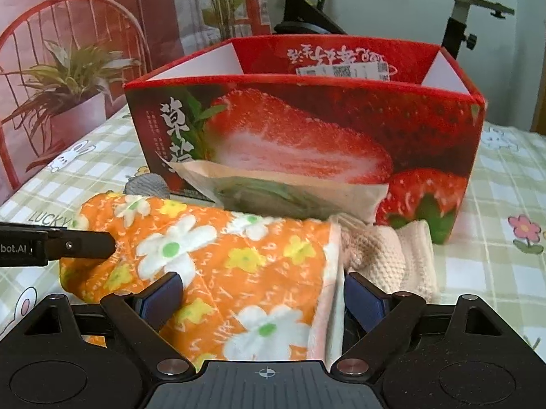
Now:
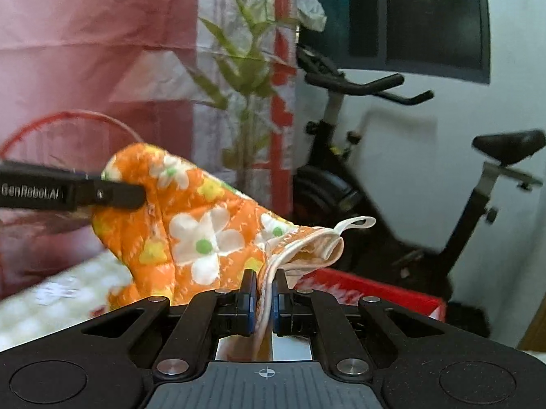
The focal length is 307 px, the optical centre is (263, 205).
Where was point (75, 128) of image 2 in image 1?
[63, 11]
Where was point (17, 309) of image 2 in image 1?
[34, 185]
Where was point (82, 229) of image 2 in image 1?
[83, 101]
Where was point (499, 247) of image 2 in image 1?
[486, 82]
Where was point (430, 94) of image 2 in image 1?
out of view
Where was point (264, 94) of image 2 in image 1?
out of view
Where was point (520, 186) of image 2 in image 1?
[493, 14]
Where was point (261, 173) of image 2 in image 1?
[243, 28]
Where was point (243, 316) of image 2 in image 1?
on the gripper
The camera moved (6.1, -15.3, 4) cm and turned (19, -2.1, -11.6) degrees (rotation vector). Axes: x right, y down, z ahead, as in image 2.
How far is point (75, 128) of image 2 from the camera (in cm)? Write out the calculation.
Match in image 1: (63, 11)
Lens distortion: too large to triangulate
Depth by eye: about 52.3 cm
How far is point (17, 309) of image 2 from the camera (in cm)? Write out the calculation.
Match in image 1: (34, 185)
Lens distortion: too large to triangulate
Depth by eye: about 38.0 cm
